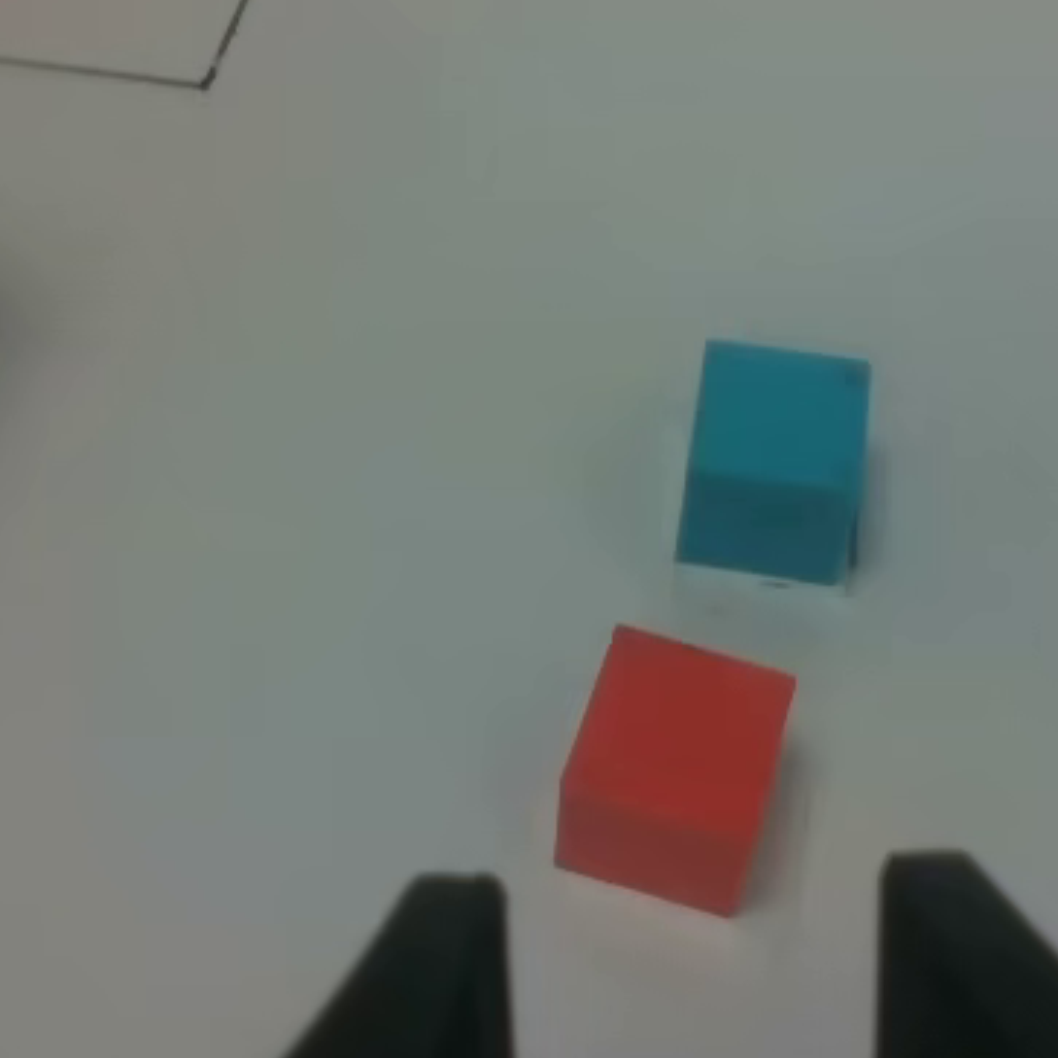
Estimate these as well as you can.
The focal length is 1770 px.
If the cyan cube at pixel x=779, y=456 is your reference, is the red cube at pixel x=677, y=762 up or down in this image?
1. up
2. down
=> 2
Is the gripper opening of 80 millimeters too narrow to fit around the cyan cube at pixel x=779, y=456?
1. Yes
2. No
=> 2
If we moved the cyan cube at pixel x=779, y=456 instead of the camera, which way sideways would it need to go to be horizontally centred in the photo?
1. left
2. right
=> 1
